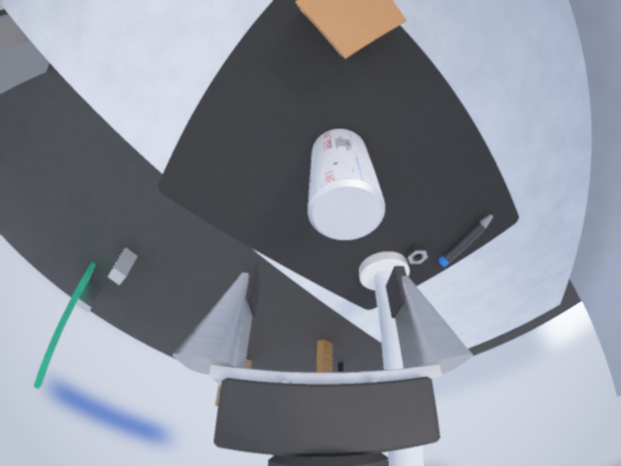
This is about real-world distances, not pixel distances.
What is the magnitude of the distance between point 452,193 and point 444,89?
15.4cm

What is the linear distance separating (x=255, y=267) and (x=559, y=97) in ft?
1.444

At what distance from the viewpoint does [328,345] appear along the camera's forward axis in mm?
2602

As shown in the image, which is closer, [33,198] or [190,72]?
[190,72]

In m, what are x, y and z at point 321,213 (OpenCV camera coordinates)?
(0.009, -0.016, 0.211)

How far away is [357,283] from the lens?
48.2 centimetres

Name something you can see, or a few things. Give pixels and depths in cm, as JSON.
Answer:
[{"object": "marker", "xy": [466, 240], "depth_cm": 37.2}, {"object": "can", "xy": [343, 187], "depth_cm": 19.4}, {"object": "cube", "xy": [352, 20], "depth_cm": 15.0}, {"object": "nut", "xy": [415, 249], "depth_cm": 39.2}]

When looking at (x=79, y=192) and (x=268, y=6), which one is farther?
(x=79, y=192)

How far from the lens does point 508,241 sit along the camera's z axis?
15.46 inches

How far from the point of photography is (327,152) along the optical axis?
9.30 inches

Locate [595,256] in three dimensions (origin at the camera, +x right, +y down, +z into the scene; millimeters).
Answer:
(833, 69, 407)

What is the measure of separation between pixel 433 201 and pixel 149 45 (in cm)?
43.1

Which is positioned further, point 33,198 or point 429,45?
point 33,198

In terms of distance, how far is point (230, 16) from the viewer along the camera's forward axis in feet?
0.622

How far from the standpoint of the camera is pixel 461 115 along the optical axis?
0.251 m

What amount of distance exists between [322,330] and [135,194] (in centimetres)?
205.2

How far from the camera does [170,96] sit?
0.818 ft

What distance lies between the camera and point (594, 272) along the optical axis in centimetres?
42.5
